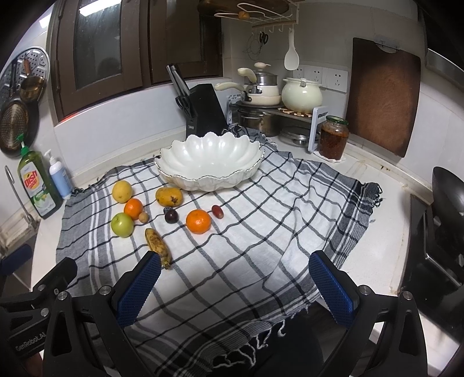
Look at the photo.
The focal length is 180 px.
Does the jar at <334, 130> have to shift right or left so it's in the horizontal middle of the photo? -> Left
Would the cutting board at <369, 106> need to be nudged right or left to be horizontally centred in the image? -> Left
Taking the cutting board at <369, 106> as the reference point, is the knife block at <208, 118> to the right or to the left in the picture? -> Left
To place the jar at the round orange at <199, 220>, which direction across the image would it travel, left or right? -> Left
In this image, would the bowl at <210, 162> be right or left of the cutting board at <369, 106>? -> Left
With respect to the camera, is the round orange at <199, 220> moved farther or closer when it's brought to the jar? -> Farther
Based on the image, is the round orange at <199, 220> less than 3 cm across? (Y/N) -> N
